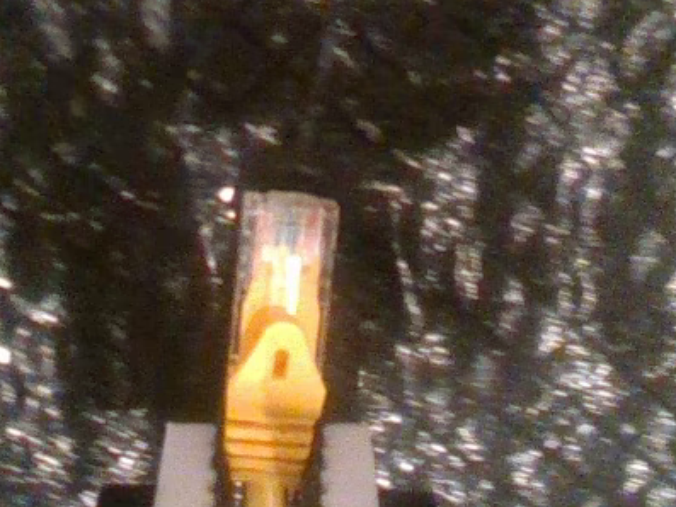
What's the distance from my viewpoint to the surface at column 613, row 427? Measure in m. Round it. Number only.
0.16
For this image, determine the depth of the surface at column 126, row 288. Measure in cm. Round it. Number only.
13
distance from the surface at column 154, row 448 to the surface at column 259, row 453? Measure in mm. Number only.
28
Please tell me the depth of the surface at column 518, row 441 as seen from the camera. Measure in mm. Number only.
162
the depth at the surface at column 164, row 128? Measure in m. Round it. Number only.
0.12
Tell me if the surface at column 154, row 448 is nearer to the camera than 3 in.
No.
